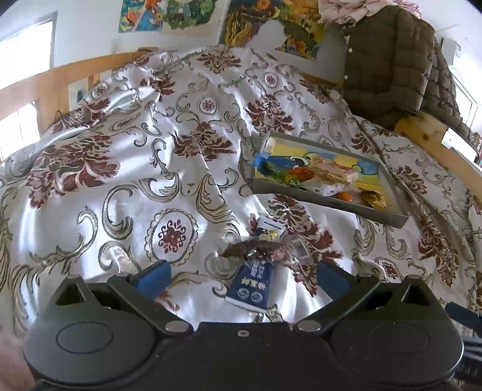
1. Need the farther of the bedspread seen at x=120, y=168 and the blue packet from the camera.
The bedspread
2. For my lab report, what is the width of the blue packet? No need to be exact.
45 millimetres
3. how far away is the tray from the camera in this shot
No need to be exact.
408 millimetres
